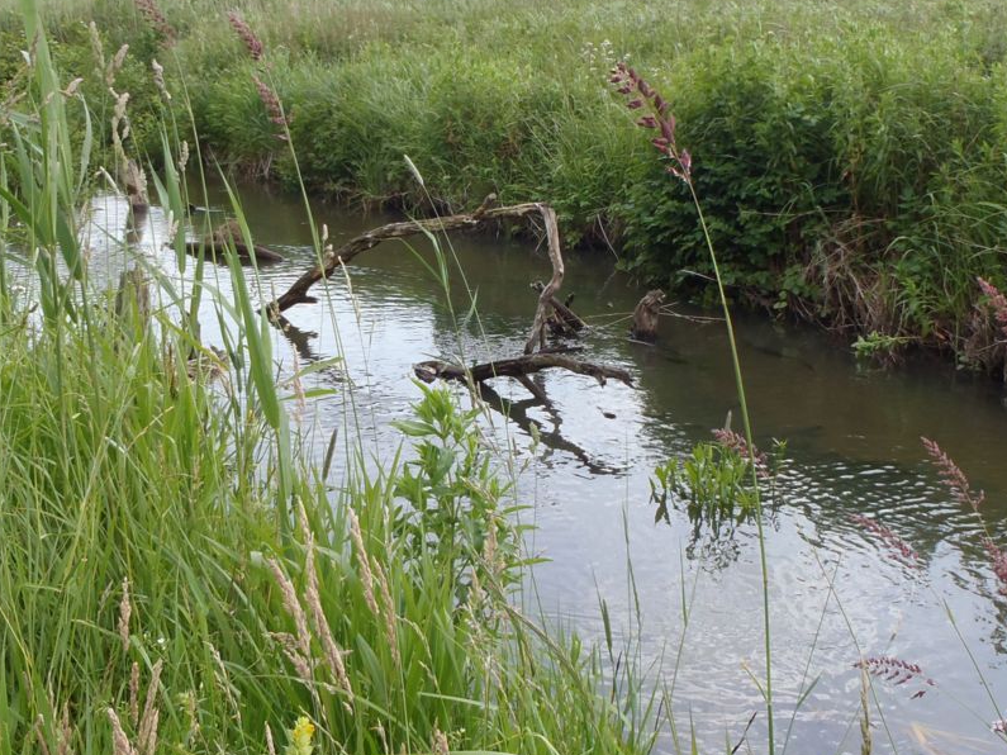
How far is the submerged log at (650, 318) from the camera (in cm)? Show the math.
Edges: (654, 289), (642, 340)
Real span ≈ 32.4 cm
Span in the image = √((654 − 642)² + (340 − 289)²) = 52 px
Focal length ≈ 1220 px
Distance = focal length × real span / span in the image = 1220 × 32.4 / 52 = 760.2 cm
